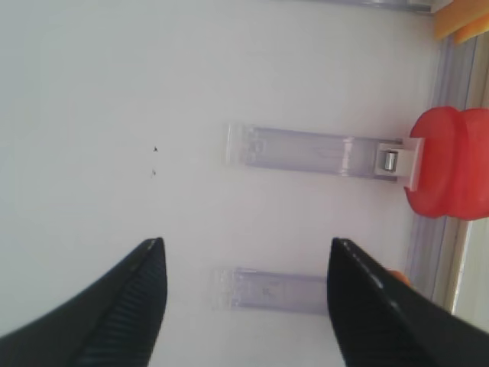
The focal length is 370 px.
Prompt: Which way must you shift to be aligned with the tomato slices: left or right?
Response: right

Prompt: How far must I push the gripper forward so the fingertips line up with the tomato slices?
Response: 11.9cm

